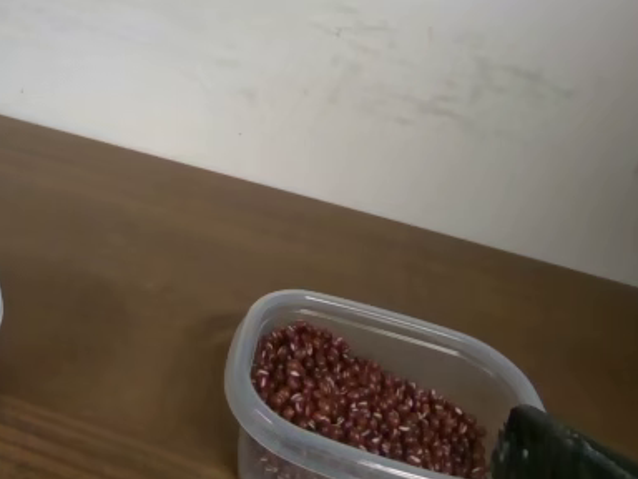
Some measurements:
Checking: how far is the spot at pixel [138, 2] from my camera right now? Give it in inches.
=> About 21.7 in.
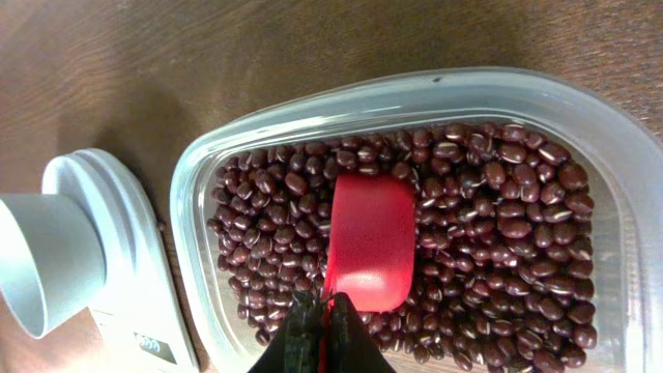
Checking: how far is the spot at pixel [92, 35] from my camera right now? Give it in inches.
=> About 11.6 in.
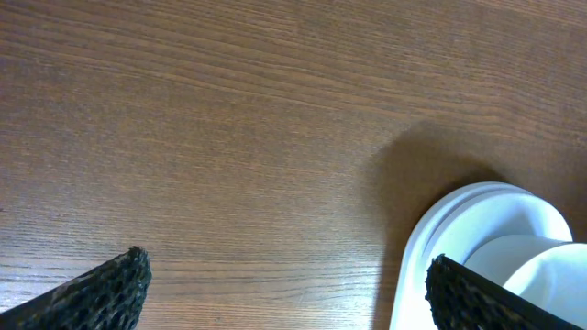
Checking: how far is the spot at pixel [495, 136] from my camera right now? Give it in inches.
=> About 10.7 in.
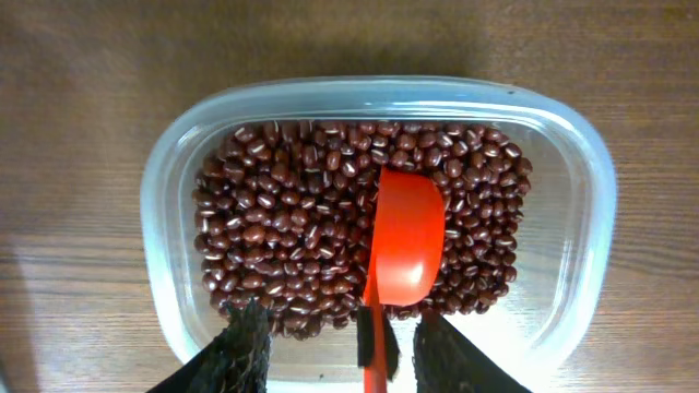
Checking: how far is the spot at pixel [98, 61] from my camera right now? Give it in inches.
=> About 6.8 in.
